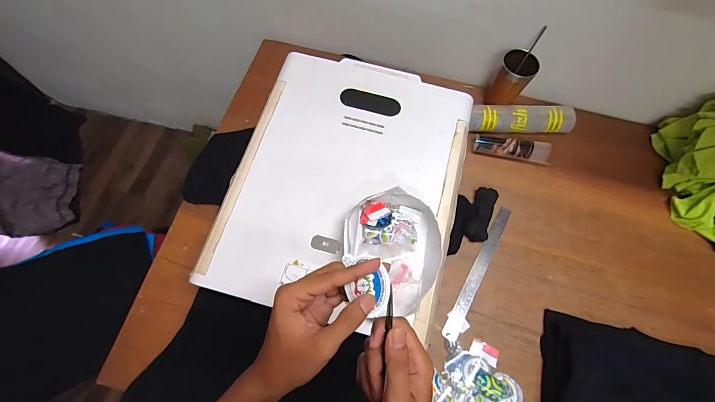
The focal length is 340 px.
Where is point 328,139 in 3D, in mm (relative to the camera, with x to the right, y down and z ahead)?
(-56, -118, 656)

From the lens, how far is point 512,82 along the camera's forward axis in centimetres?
79.8

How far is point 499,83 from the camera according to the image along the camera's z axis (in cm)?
82.3

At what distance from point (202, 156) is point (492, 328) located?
2.478 ft

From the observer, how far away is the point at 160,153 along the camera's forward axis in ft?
5.739

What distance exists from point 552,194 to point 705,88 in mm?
398

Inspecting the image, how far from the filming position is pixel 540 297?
2.386ft

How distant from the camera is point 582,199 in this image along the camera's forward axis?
0.815 m

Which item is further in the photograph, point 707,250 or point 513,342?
point 707,250

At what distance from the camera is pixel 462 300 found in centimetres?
71.9

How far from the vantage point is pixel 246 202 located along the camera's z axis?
0.603 meters

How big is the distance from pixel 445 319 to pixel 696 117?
74.5cm

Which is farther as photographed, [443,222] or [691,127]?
[691,127]

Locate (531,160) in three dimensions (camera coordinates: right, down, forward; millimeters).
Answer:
(422, -98, 824)

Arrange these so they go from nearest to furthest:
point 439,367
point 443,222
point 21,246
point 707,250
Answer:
point 443,222 → point 439,367 → point 707,250 → point 21,246

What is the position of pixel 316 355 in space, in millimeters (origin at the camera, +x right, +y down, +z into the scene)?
(-36, 134, 294)

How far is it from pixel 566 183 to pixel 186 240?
0.900 metres

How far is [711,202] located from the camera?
756mm

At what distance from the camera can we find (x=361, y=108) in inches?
26.90

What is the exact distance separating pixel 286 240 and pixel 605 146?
81.1cm

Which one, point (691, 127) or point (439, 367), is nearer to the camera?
point (439, 367)

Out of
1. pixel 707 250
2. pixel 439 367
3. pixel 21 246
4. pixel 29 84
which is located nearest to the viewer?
pixel 439 367

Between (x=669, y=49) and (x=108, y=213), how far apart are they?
2076mm
